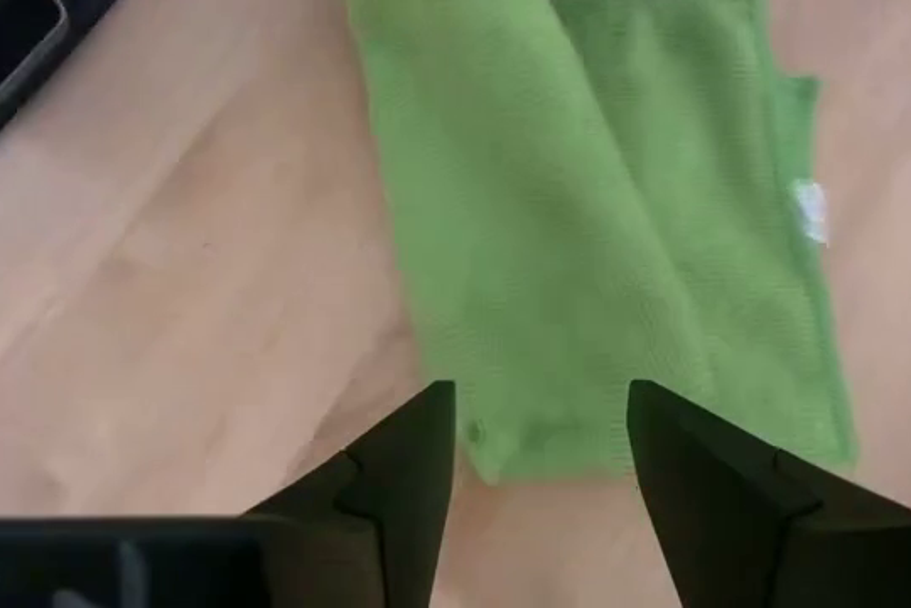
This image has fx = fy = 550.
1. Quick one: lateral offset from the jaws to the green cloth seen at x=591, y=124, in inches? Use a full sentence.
To line the gripper up with the green cloth seen at x=591, y=124, it needs to move 0.6 inches right.
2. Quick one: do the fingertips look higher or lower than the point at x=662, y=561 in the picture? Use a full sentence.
The fingertips are higher in the picture.
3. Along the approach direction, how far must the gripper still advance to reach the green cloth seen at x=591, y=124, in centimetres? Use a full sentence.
Along the tool axis, the green cloth seen at x=591, y=124 sits beyond the tool tip by 7.1 centimetres.
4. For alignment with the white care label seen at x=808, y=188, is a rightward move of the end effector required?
yes
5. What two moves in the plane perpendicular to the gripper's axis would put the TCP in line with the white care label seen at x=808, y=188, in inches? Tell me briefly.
Shift 3.8 inches right and 1.1 inches up.
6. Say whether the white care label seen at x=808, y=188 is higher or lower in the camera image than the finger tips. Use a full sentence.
The white care label seen at x=808, y=188 is higher in the camera image.
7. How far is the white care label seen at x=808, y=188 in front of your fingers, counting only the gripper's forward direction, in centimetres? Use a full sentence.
Ignoring sideways offset, the white care label seen at x=808, y=188 is ahead of the fingertips along the gripper's pointing direction by 9.3 centimetres.
